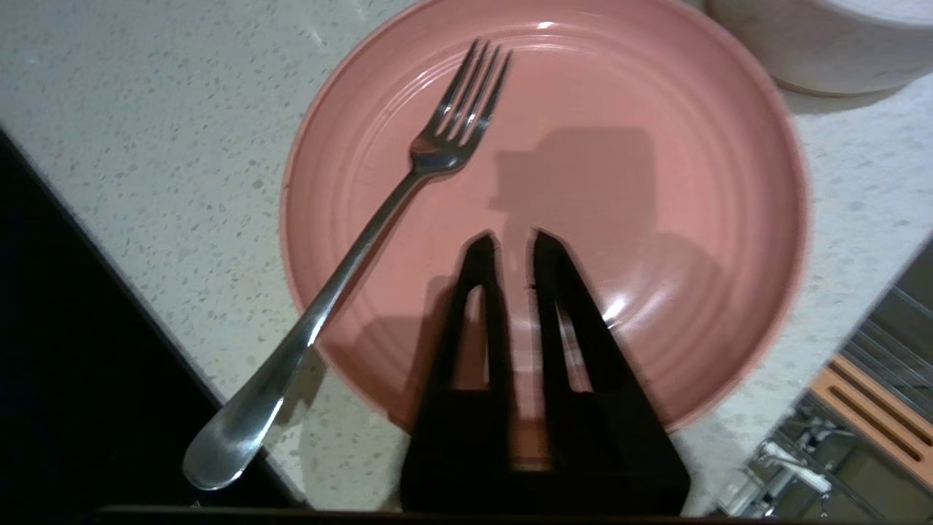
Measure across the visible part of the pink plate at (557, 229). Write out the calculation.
True size ≈ 19.2 cm
Edge pixels: (280, 229), (807, 229)
Apparent size = 807 − 280 = 527 px
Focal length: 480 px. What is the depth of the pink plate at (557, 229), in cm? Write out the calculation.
Depth = focal length × true size / apparent size = 480 × 19.2 / 527 = 17.5 cm
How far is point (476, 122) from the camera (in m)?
0.20
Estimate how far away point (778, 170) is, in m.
0.17
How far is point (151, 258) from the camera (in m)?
0.22
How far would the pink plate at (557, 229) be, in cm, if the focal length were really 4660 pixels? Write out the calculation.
Depth = focal length × true size / apparent size = 4660 × 19.2 / 527 = 169.8 cm
